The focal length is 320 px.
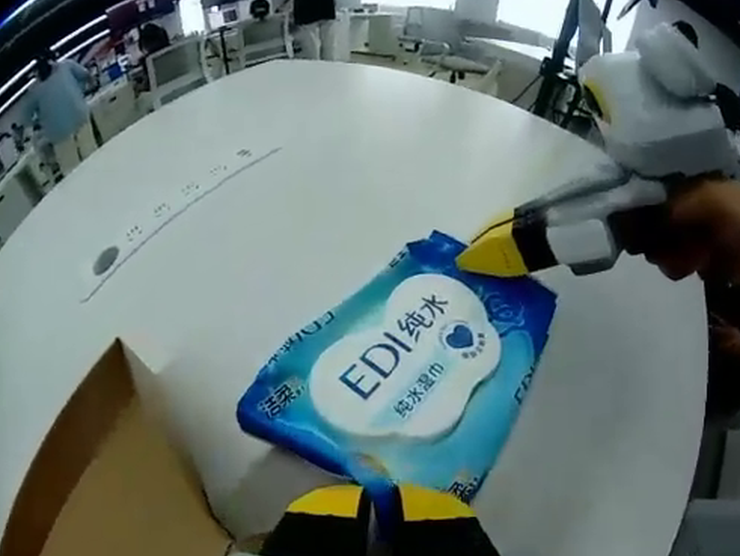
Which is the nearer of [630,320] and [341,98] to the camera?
[630,320]

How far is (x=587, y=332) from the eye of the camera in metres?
0.209

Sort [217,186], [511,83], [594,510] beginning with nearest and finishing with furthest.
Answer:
[594,510] → [217,186] → [511,83]

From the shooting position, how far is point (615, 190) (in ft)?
0.396

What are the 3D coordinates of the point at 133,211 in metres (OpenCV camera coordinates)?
(-0.297, -0.100, 0.316)

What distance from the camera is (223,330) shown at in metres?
0.209

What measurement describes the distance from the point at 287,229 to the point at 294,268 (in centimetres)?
4.8

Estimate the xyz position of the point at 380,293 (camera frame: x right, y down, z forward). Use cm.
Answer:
(0.6, 0.9, 17.9)

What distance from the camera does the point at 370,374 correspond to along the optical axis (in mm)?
146

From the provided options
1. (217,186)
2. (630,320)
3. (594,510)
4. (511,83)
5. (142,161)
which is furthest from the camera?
(511,83)

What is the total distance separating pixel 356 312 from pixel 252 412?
0.246 feet

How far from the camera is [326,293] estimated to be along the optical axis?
22.8cm

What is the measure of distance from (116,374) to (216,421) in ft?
0.252

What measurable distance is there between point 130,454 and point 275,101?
0.568m

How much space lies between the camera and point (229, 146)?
0.389 m

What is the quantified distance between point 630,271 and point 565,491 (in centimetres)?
24.4

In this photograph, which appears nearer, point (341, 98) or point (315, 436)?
point (315, 436)

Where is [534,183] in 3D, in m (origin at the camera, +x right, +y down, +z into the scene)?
(0.193, -0.123, 0.336)

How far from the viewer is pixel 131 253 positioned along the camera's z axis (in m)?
0.268

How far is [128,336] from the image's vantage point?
0.676 feet

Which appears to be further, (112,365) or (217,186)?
(217,186)

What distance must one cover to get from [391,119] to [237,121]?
251 mm

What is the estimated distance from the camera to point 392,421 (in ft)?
0.431
